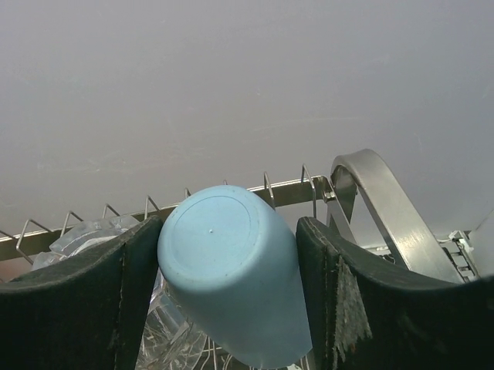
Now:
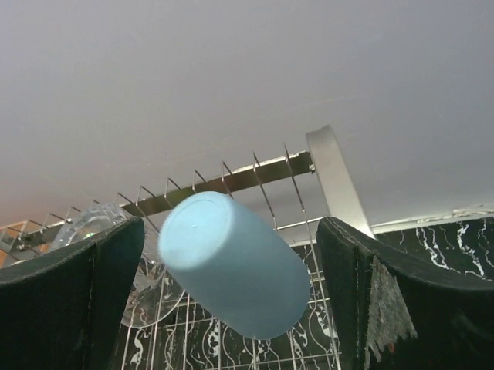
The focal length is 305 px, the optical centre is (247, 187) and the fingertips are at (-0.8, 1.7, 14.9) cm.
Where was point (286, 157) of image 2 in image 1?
[301, 181]
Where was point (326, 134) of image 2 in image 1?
[371, 159]
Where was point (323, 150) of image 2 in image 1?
[372, 178]
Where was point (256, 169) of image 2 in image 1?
[266, 192]
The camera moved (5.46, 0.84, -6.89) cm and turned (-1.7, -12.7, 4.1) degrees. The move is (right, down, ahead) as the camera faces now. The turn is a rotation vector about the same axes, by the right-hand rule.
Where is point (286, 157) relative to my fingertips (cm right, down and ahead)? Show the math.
In image 1: (301, 181)
Lens distortion: small
Without the rotation = (301, 181) rotated by (1.7, 12.7, -4.1) degrees = (374, 165)
Parallax in x = 374 - 286 = 88 px
Pixels from centre = 374 - 247 = 127 px
Depth = (focal length * move right - pixels from centre * move ahead) / parallax = (305 * 5.46 - 127 * (-6.89)) / 88 = (1665.3 - (-875.03)) / 88 = 2540.33 / 88 = 28.9 cm
Right of the camera = (x - centre x) * depth / focal length = (286 - 247) * 28.9 / 305 = 3.7 cm
Down from the camera = (y - centre y) * depth / focal length = (157 - 187) * 28.9 / 305 = -2.8 cm
Offset = (right, down, depth) - fingertips = (3.7, -2.8, 28.9) - (-0.8, 1.7, 14.9) = (4.5, -4.5, 14.0) cm
Would the fingertips close on that exact spot? no
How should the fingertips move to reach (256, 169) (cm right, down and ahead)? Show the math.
In image 1: (266, 192)
Lens distortion: small
Without the rotation = (266, 192) rotated by (1.7, 12.7, -4.1) degrees = (336, 179)
Parallax in x = 336 - 256 = 80 px
Pixels from centre = 336 - 247 = 89 px
Depth = (focal length * move right - pixels from centre * move ahead) / parallax = (305 * 5.46 - 89 * (-6.89)) / 80 = (1665.3 - (-613.21)) / 80 = 2278.51 / 80 = 28.5 cm
Right of the camera = (x - centre x) * depth / focal length = (256 - 247) * 28.5 / 305 = 0.8 cm
Down from the camera = (y - centre y) * depth / focal length = (169 - 187) * 28.5 / 305 = -1.7 cm
Offset = (right, down, depth) - fingertips = (0.8, -1.7, 28.5) - (-0.8, 1.7, 14.9) = (1.6, -3.4, 13.6) cm
Would the fingertips close on that exact spot? no
